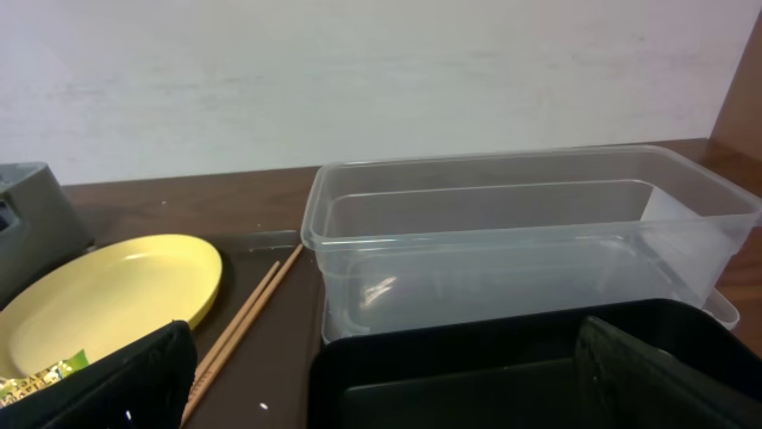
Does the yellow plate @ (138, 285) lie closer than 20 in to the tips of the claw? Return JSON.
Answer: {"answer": true}
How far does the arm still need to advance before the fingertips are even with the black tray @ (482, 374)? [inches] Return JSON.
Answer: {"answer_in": 5}
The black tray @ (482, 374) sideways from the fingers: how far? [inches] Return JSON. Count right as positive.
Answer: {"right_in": 3}
